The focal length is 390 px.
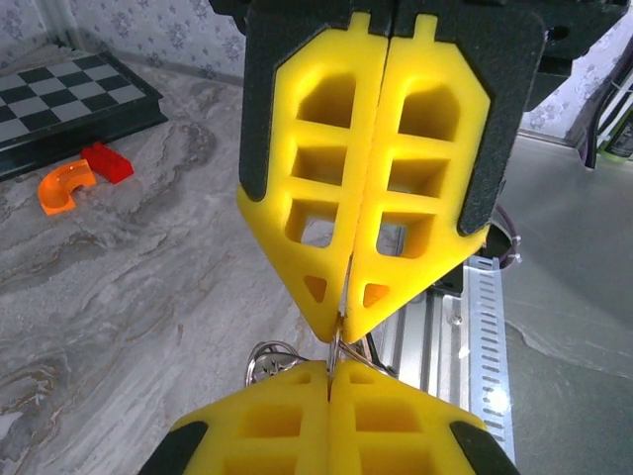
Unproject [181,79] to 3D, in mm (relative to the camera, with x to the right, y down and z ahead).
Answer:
(-251, -285, 692)

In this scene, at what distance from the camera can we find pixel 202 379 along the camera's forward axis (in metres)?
0.352

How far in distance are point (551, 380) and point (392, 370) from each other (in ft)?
0.542

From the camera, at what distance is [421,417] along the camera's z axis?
6.5 cm

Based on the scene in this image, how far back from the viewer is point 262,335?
38.6 cm

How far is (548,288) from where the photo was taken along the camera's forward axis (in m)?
0.466

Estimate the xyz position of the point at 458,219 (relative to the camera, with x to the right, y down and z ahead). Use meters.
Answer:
(0.028, -0.004, 0.078)

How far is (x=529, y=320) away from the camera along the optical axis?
17.02 inches

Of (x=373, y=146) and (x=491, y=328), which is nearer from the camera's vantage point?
(x=373, y=146)

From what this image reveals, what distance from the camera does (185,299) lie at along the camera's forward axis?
15.93 inches

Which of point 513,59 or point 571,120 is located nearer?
point 513,59

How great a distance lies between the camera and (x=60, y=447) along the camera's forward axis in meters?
0.305

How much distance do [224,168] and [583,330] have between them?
0.489 meters

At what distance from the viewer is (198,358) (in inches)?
14.35

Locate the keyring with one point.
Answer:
(269, 359)

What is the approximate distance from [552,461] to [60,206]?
58.0 cm

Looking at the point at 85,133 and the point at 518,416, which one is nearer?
the point at 518,416

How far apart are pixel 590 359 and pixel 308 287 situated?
450mm
